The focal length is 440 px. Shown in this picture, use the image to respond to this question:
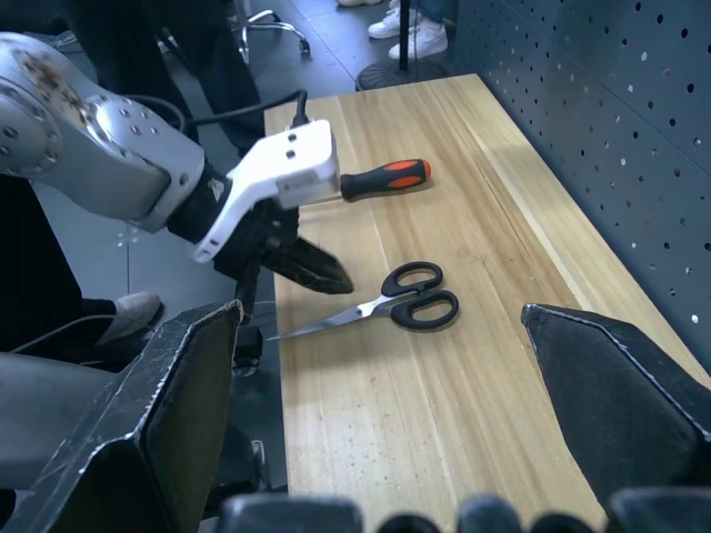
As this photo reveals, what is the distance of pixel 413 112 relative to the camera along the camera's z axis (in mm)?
542

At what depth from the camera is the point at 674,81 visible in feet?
0.940

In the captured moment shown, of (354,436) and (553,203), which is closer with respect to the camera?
(354,436)

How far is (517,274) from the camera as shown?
0.361 m

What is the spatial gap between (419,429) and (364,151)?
0.314 meters

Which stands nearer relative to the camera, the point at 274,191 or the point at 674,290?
the point at 274,191

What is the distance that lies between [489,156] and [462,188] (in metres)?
0.065

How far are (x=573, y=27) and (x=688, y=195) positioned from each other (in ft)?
0.612

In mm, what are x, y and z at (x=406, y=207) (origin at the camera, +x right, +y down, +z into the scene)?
(53, -57, 426)

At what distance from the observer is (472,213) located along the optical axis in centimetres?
41.4

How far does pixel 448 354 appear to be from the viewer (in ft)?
1.038

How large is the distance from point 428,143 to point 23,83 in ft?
1.253

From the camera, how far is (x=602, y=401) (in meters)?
0.075

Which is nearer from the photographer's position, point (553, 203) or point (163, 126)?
point (163, 126)

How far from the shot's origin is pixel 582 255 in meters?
0.372

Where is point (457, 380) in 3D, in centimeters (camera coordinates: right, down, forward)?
(7.3, 7.9, 30.2)

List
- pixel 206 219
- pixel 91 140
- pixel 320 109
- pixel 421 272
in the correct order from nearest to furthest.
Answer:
pixel 91 140, pixel 206 219, pixel 421 272, pixel 320 109

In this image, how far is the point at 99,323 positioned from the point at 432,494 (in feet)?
3.060

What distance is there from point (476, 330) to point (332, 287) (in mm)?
113

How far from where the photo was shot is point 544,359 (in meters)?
0.096

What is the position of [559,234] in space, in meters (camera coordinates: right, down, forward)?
(0.185, -0.028, 0.389)

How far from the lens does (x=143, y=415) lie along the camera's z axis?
60mm

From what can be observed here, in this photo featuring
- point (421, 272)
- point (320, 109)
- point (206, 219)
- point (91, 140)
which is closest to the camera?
point (91, 140)
